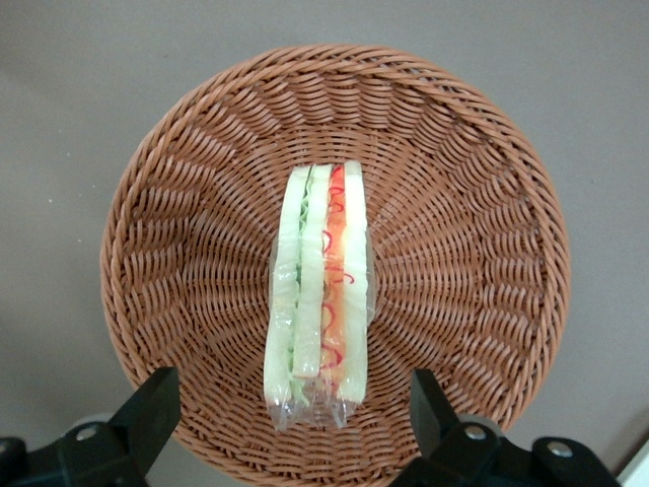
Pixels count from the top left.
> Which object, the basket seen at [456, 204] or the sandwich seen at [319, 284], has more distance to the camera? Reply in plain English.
It would be the basket.
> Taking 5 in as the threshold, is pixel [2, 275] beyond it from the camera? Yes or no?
Yes.
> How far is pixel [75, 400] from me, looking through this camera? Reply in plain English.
Somewhere near 13 in.
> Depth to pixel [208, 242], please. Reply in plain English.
I'd say 11 in.
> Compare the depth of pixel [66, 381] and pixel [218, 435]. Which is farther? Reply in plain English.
Pixel [66, 381].
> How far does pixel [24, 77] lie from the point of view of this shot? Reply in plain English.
About 11 in.
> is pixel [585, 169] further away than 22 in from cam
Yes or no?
No.
